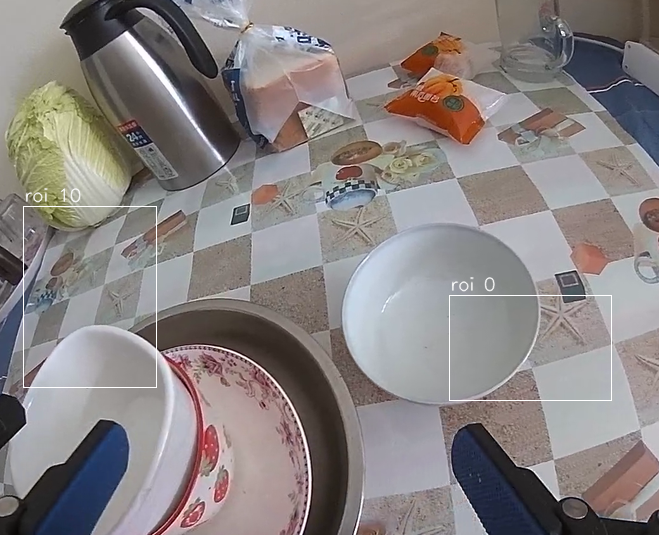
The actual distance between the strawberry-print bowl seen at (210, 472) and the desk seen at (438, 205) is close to 0.271 meters.
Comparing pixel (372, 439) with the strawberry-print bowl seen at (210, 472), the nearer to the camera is the strawberry-print bowl seen at (210, 472).
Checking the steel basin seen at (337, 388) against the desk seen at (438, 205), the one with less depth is the steel basin.
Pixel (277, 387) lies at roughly 0.206 meters from the camera.
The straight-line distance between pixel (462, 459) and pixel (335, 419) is 0.101 meters.
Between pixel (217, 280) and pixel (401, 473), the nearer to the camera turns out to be pixel (401, 473).
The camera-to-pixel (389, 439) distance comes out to 0.226 meters.
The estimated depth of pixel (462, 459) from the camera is 0.096 meters.
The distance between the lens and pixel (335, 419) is 0.187 meters.
